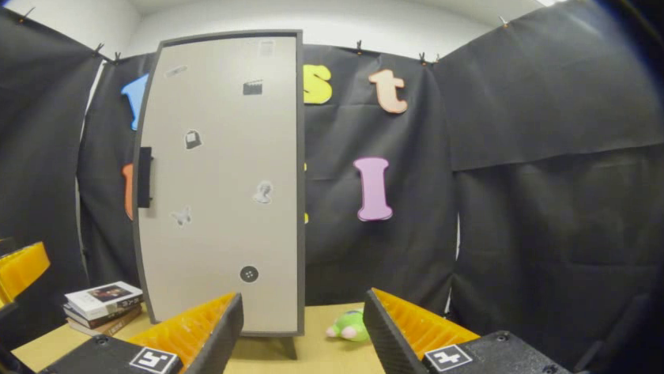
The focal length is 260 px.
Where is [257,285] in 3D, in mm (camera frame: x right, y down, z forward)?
(-156, 241, 492)

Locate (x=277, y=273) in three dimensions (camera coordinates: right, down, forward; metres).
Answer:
(-0.111, 0.208, 0.502)

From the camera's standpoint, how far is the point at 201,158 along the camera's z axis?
1.581 ft

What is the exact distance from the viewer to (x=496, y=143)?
91.6cm

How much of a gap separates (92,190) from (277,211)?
3.312 feet

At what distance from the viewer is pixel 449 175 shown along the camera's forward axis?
1.148 metres

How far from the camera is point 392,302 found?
0.133 metres

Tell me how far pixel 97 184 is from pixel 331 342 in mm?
1228

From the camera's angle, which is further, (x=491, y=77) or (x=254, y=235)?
(x=491, y=77)

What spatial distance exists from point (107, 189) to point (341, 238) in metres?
1.106

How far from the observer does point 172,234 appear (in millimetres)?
460

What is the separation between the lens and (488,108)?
93.3 cm

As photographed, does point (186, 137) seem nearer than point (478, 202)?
Yes

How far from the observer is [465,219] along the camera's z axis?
1090 millimetres

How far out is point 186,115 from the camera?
480 mm

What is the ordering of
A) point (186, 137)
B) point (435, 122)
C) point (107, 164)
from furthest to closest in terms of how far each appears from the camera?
point (435, 122) > point (107, 164) > point (186, 137)

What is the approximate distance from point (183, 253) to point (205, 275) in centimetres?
7.3

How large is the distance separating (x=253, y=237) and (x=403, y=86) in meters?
1.145

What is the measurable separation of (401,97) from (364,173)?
0.505m

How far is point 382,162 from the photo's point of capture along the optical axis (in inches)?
44.35

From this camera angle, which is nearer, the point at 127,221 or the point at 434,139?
the point at 127,221

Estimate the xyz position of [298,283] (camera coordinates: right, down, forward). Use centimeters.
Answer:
(-6.8, 23.7, 51.1)

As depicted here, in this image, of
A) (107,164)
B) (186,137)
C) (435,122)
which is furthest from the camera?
(435,122)
